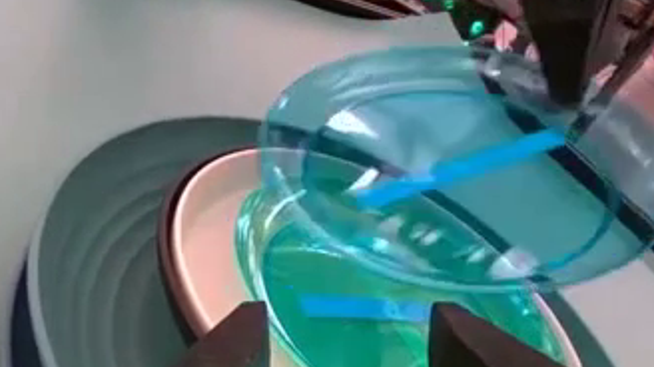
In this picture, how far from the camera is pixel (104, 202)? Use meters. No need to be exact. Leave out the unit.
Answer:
0.23
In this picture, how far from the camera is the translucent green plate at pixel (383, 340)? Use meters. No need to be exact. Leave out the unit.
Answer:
0.25
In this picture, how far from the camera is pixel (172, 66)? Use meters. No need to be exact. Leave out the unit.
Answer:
0.42
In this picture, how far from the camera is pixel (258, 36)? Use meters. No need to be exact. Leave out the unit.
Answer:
0.52
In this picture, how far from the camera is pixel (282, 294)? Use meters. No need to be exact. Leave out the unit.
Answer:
0.24
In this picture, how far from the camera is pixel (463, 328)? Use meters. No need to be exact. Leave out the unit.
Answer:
0.09
